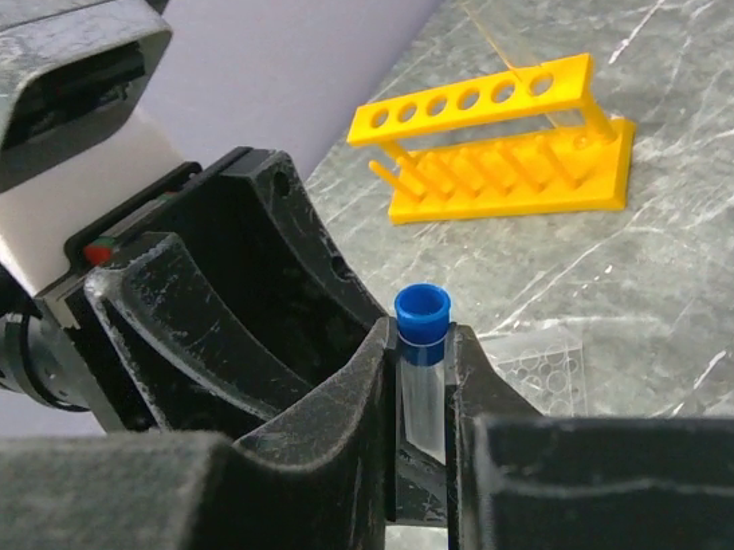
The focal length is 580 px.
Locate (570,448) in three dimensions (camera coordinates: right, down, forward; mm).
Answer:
(12, 10, 32)

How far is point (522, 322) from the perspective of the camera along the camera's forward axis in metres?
0.443

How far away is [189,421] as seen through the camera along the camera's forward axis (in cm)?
16.2

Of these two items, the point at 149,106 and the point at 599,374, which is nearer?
the point at 599,374

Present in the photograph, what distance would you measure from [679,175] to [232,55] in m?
0.467

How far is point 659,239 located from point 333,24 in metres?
0.454

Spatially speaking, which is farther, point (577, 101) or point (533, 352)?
point (533, 352)

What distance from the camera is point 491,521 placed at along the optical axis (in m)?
0.031

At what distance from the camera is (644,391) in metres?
0.361

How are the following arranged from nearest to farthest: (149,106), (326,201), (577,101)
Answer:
(577,101) < (149,106) < (326,201)

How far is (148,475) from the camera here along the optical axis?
3.5 cm

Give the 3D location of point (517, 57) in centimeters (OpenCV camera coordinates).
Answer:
(15.1, -21.9, 56.5)

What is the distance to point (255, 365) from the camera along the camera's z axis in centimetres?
15.9

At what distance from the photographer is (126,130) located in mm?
170

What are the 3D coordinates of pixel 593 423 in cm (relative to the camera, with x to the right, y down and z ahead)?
(1.4, 0.9, 3.3)

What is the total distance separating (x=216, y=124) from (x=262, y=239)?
1.724ft

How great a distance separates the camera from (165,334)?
144mm

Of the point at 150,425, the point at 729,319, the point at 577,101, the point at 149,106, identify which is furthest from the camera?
the point at 149,106

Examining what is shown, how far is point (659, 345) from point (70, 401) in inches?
13.10

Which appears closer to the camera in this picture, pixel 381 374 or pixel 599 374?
pixel 381 374

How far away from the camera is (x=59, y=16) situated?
0.407 ft

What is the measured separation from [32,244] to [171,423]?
0.181ft

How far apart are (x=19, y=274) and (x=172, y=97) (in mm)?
520
